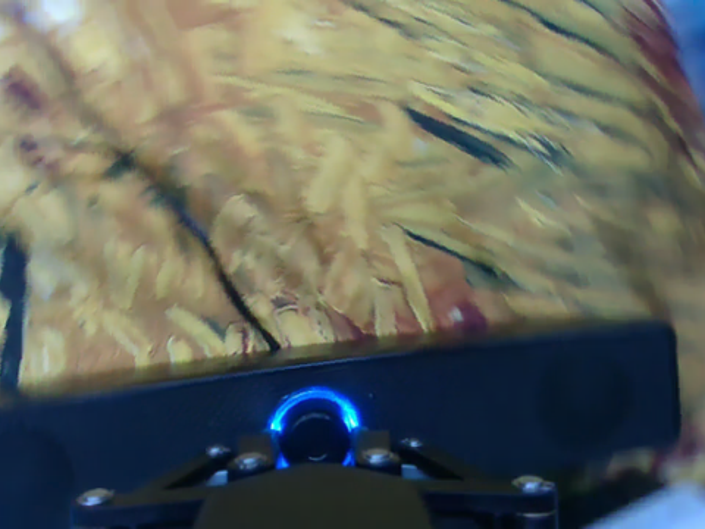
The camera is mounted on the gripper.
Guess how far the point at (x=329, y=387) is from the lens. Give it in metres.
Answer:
about 0.260 metres
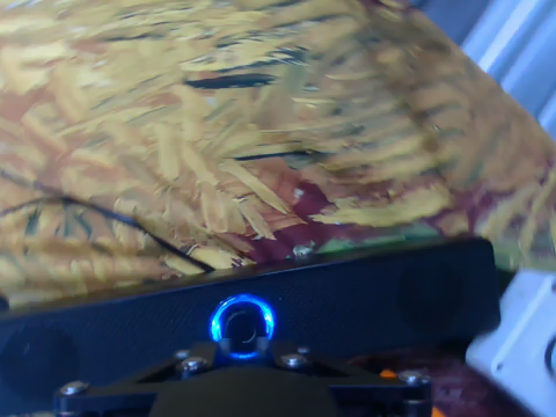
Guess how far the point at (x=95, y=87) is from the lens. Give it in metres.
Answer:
about 0.347 metres
